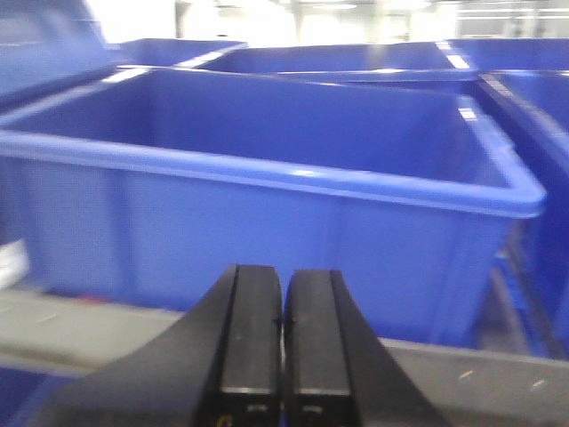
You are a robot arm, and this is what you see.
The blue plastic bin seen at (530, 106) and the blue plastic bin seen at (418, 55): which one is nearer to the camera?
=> blue plastic bin seen at (530, 106)
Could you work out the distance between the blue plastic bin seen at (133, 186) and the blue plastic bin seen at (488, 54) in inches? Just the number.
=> 40.5
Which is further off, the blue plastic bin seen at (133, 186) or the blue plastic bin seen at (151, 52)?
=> blue plastic bin seen at (151, 52)
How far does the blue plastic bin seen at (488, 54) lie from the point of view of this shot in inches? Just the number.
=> 43.2
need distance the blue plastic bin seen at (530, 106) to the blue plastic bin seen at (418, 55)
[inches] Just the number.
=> 23.0
